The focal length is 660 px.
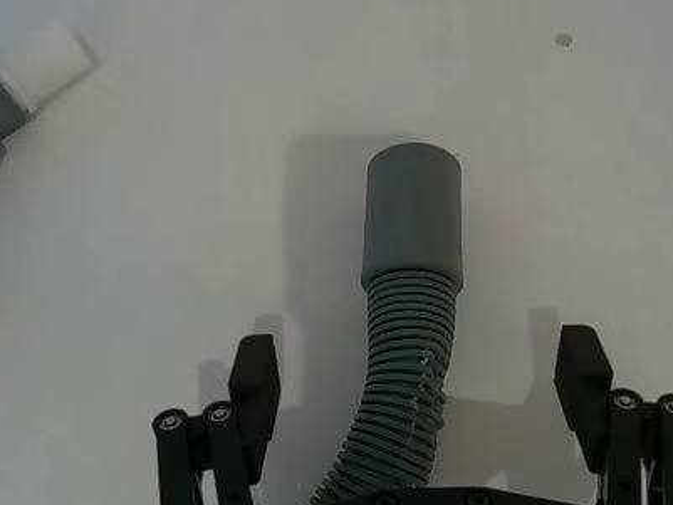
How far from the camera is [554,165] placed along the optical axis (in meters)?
0.201

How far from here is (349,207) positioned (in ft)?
0.674

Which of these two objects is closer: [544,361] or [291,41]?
[544,361]

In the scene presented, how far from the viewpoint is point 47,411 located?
0.641 feet

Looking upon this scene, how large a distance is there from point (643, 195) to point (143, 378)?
15.8cm

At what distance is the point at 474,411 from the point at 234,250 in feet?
0.284

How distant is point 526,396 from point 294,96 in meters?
0.123

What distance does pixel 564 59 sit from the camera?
0.215m

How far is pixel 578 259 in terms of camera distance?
18.8 centimetres

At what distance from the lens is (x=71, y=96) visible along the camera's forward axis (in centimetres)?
23.8

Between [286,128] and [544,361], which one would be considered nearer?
[544,361]

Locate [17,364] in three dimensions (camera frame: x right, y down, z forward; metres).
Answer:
(-0.094, 0.033, 0.202)

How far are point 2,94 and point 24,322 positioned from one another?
75 mm

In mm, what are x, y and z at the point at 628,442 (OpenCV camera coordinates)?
(64, 41, 137)

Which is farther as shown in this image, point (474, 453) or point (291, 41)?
point (291, 41)

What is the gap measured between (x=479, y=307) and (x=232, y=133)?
100 millimetres

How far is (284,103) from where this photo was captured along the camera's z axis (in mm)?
224

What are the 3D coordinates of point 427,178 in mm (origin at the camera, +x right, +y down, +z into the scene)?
(24, -20, 175)

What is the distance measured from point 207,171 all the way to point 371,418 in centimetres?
10.5

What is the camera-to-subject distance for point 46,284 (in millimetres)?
211

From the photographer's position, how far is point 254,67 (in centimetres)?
23.2
